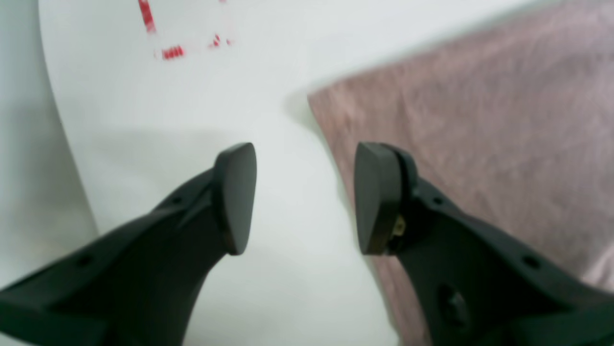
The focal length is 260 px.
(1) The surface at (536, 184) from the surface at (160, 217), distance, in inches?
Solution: 8.2 inches.
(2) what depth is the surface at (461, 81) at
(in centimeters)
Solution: 16.8 centimeters.
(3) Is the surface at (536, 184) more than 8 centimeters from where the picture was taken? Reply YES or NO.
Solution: YES.
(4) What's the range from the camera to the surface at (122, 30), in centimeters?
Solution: 23.7 centimeters.
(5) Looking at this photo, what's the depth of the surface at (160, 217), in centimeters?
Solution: 6.9 centimeters.
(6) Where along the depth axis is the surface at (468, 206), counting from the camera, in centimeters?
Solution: 18.2 centimeters.
